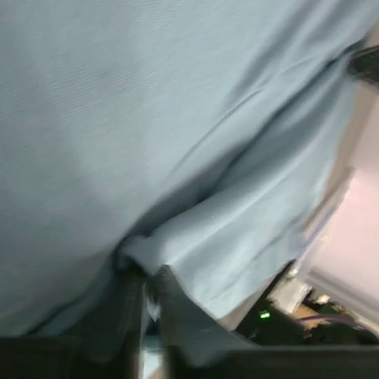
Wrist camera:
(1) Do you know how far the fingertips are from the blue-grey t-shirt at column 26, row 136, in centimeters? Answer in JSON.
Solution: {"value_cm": 8.1}
